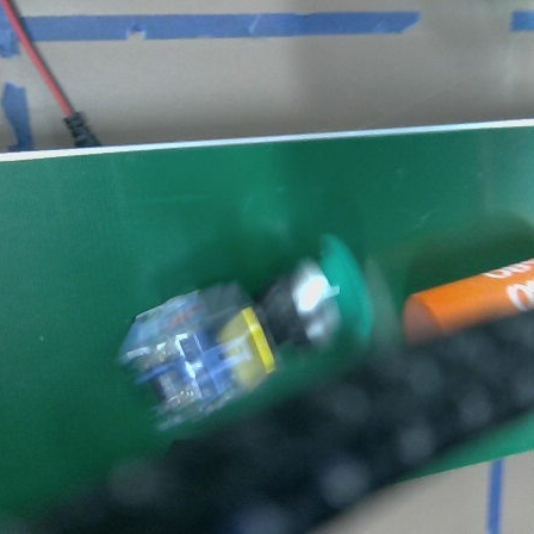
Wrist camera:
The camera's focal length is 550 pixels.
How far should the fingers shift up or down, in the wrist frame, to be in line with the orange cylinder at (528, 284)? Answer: up 3.7 centimetres
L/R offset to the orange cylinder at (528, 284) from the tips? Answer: right 7.0 centimetres
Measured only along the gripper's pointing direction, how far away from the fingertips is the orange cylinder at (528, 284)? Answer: 6.6 centimetres
